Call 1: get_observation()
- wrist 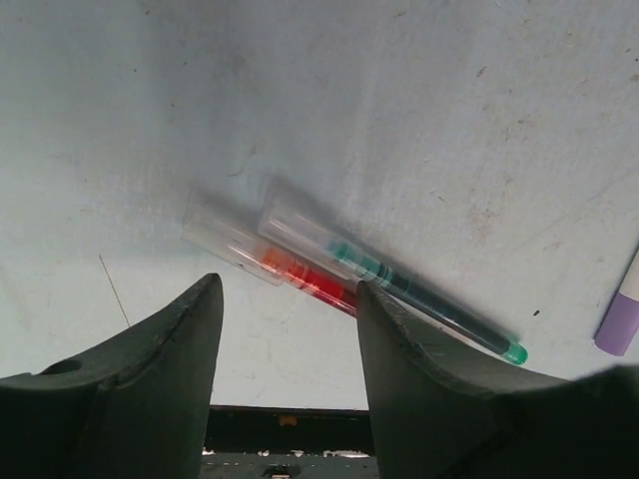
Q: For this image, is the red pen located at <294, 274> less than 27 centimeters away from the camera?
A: Yes.
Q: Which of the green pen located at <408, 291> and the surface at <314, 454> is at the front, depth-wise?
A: I'd say the green pen located at <408, 291>.
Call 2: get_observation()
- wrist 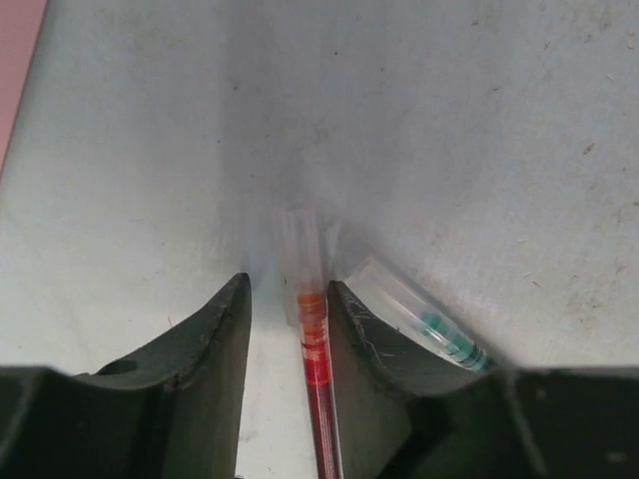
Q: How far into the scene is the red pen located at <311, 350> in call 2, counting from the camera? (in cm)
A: Roughly 15.9 centimeters from the viewpoint.
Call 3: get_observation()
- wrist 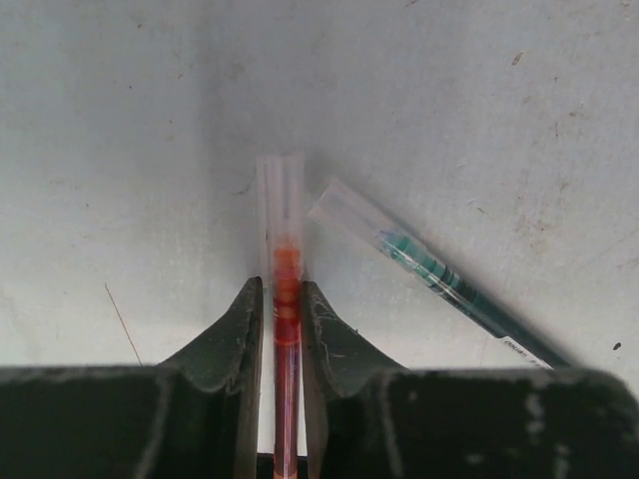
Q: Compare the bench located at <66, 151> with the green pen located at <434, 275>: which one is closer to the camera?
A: Closer: the bench
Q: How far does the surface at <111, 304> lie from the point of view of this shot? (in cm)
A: That's 15.0 centimeters.
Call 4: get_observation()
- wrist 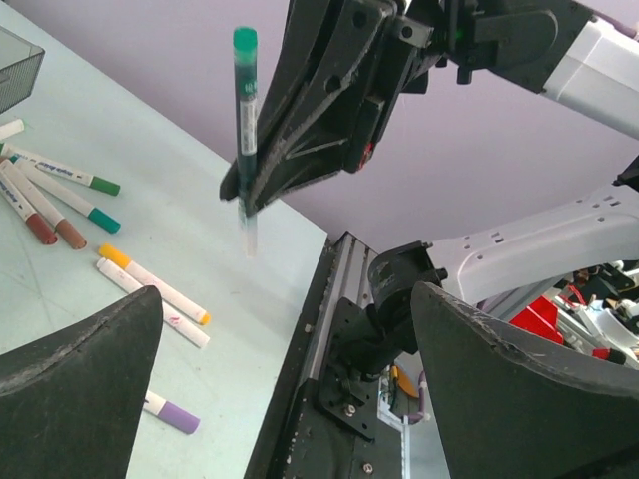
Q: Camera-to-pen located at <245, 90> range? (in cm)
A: 18.1 centimeters.
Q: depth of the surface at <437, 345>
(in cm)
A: The camera is 12.7 centimeters from the surface at <437, 345>.
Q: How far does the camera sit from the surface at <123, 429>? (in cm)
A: Estimated at 11.0 centimeters.
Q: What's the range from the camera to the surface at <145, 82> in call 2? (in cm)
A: Somewhere near 12.9 centimeters.
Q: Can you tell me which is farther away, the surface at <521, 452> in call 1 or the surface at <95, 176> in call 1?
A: Farther: the surface at <95, 176> in call 1
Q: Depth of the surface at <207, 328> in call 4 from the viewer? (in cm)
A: Looks like 40.6 centimeters.
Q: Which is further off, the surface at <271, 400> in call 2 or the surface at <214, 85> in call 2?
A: That would be the surface at <271, 400> in call 2.
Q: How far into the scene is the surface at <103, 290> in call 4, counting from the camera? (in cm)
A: Maybe 36.3 centimeters.
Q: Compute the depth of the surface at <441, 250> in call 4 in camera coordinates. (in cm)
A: Roughly 43.9 centimeters from the viewpoint.
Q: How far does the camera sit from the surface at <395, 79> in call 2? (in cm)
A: 13.1 centimeters from the camera.
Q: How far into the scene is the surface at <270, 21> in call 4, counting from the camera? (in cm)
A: The depth is 65.7 centimeters.
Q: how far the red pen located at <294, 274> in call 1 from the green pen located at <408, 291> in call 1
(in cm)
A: approx 4.9 centimeters
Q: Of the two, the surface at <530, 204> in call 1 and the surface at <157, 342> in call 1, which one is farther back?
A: The surface at <530, 204> in call 1.
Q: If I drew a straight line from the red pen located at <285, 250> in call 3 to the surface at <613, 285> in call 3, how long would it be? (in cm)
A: It comes to 11.9 centimeters.
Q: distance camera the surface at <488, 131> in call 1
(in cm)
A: It's about 16.2 centimeters away.
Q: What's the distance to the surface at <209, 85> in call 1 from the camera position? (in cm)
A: Approximately 13.7 centimeters.
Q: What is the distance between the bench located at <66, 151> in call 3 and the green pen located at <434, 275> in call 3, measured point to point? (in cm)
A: 12.9 centimeters or so.
